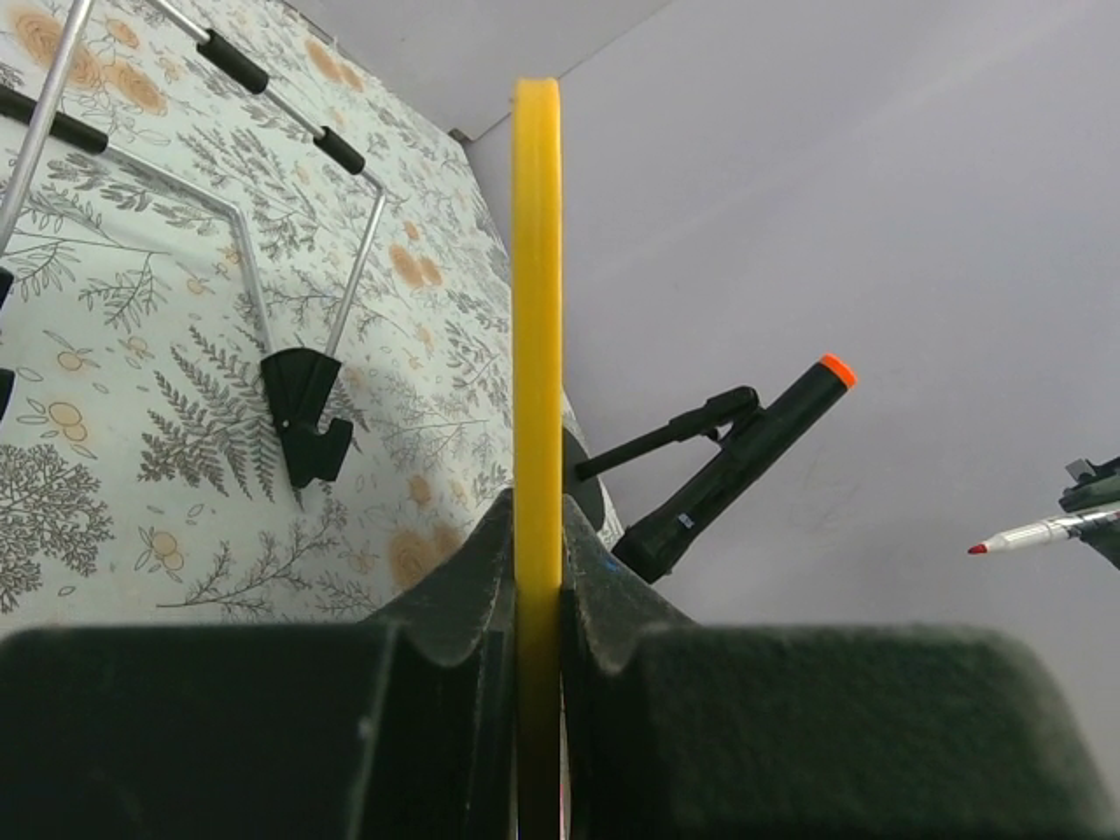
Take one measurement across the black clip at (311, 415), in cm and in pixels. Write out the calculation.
True span ≈ 7.0 cm
Edges: (296, 348), (326, 480)
Span in the image = √((326 − 296)² + (480 − 348)²) = 135 px
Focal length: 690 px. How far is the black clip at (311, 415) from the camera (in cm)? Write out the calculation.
Distance = focal length × true span / span in the image = 690 × 7.0 / 135 = 35.8 cm
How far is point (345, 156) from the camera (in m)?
0.317
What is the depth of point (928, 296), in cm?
65.7
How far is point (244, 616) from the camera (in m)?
0.283
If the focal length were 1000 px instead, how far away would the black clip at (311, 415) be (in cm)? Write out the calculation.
Distance = focal length × true span / span in the image = 1000 × 7.0 / 135 = 51.9 cm
